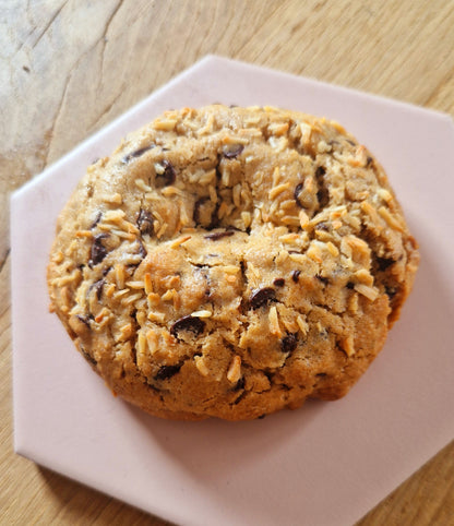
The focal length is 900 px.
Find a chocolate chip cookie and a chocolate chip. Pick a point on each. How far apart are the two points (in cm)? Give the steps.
Chocolate chip cookie: pixel (231, 262), depth ≈ 23.9 cm
Chocolate chip: pixel (188, 325), depth ≈ 23.5 cm
Gap in the image plane ≈ 2.0 cm
Depth gap = 23.9 - 23.5 = 0.4 cm
Total distance = √(gap in the image plane² + depth gap²) = √(2.0² + 0.4²) = 2.0 cm
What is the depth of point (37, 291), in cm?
28.3
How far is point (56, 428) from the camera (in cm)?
26.6
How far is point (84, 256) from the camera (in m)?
0.248
